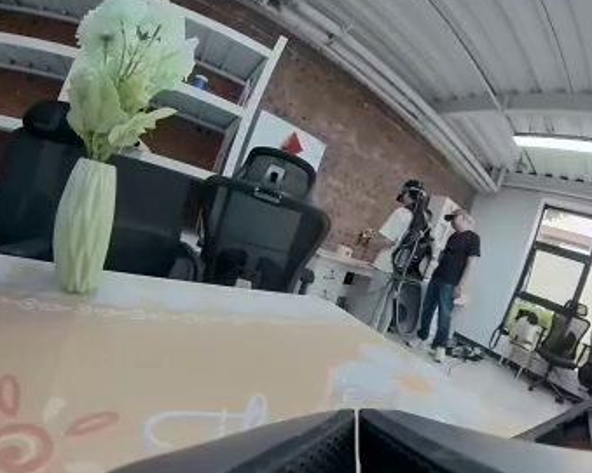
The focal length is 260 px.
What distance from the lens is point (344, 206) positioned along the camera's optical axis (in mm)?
2779

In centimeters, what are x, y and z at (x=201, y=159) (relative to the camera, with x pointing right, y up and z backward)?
(-74.0, 60.5, -209.0)

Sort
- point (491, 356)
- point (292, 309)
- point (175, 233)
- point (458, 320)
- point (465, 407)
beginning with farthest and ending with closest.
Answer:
point (458, 320) → point (491, 356) → point (175, 233) → point (292, 309) → point (465, 407)

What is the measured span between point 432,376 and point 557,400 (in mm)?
3493

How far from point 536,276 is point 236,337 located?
4504 mm

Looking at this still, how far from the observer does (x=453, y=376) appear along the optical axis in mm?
2001

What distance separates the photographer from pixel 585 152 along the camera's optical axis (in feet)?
6.290

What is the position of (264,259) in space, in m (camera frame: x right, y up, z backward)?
(-0.129, -0.091, -1.089)

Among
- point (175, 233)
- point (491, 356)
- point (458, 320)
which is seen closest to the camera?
point (175, 233)

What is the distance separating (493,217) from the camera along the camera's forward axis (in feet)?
11.515

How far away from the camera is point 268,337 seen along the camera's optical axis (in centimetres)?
27.8

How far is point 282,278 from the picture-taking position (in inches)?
43.74

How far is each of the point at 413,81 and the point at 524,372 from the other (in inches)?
156.49

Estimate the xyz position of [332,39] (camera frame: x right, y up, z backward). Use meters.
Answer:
(0.240, 1.709, -2.064)

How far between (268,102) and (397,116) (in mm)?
1522

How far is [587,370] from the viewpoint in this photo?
154.2cm

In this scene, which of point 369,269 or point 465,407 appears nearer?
point 465,407

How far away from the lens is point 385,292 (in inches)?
79.16

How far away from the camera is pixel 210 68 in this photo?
6.425ft

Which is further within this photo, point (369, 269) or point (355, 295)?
point (355, 295)

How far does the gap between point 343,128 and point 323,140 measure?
26.6 centimetres

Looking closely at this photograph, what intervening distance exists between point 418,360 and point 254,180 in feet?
2.901
